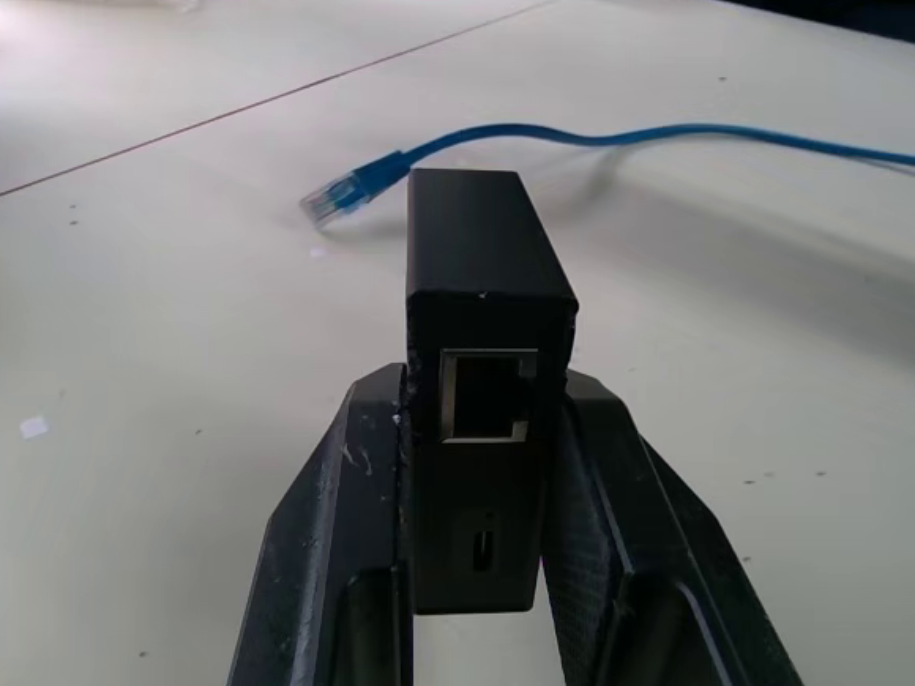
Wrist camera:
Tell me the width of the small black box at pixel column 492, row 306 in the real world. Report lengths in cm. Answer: ~1.9 centimetres
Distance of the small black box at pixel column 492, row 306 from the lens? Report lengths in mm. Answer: ~73 millimetres
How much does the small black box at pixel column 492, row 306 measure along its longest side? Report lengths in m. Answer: ~0.068 metres
